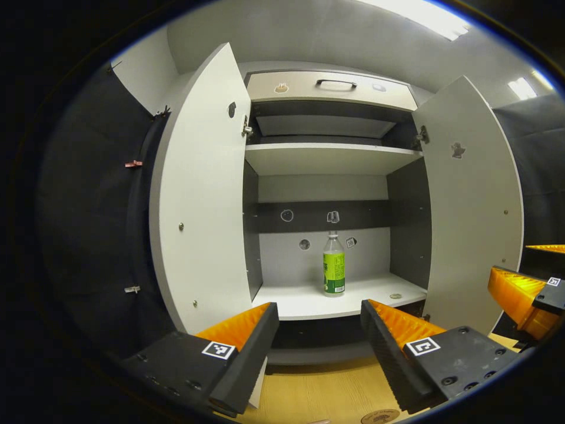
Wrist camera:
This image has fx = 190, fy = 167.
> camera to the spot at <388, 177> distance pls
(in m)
About 0.639 m from the camera.
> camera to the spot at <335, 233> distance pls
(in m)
About 0.510 m from the camera.
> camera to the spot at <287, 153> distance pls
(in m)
About 0.479 m from the camera.
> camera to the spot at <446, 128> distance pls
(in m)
About 0.271 m from the camera.
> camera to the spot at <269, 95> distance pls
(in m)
About 0.428 m from the camera.
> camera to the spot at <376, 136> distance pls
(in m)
About 0.627 m from the camera.
